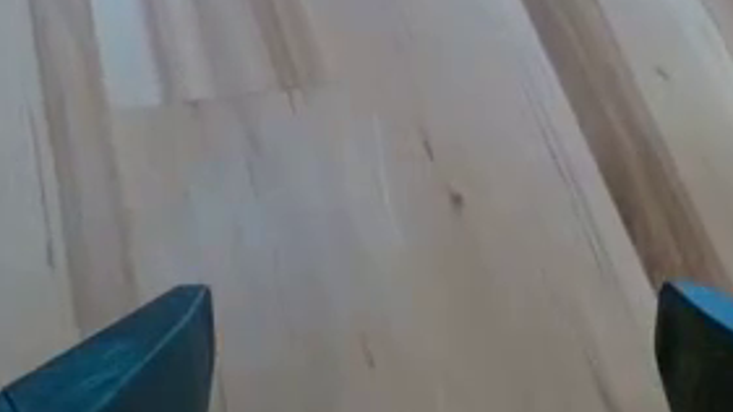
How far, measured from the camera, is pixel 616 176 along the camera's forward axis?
16.2 centimetres

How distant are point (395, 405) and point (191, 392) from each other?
0.045m

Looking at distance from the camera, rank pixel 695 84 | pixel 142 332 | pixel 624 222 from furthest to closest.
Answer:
pixel 695 84 > pixel 624 222 > pixel 142 332

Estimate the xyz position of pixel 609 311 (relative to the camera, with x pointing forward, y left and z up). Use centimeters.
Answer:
(14.8, -4.2, -1.8)

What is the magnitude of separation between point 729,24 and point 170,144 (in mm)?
126

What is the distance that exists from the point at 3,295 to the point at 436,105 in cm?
8.3

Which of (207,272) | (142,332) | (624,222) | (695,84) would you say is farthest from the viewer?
(695,84)

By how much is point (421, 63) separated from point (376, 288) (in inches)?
1.92

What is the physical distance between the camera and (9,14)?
6.02 inches

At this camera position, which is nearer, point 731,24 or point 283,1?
point 283,1

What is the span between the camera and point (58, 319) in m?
0.129

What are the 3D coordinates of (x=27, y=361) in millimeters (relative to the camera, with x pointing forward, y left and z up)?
(125, 50, -23)

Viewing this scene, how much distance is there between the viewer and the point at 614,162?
0.164m

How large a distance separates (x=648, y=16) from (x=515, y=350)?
0.087 meters

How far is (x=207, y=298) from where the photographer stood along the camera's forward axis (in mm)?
104

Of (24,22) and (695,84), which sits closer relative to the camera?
(24,22)

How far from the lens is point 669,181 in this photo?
16.4cm

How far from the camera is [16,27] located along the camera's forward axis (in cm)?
15.2

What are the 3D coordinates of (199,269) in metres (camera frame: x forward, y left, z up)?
(0.137, 0.027, -0.010)

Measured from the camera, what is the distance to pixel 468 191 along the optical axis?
0.154 meters

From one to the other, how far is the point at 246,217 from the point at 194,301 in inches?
1.70

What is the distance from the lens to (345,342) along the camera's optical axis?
0.136m
